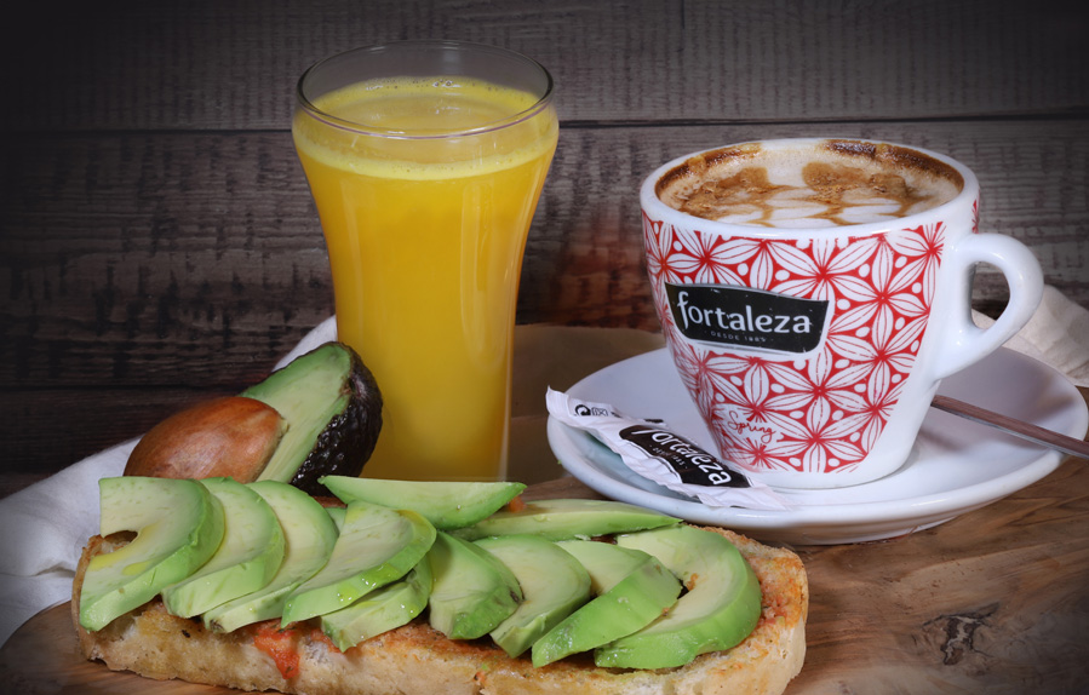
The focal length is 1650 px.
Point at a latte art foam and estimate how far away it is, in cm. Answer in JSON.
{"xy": [808, 184], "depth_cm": 48.3}
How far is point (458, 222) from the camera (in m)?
0.468
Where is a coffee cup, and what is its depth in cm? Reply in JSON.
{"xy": [821, 298], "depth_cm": 43.7}
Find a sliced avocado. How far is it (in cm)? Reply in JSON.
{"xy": [567, 521], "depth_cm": 42.8}
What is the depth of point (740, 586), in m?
0.396
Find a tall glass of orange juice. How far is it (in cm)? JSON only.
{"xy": [430, 234], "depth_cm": 46.9}
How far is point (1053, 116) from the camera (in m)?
0.610
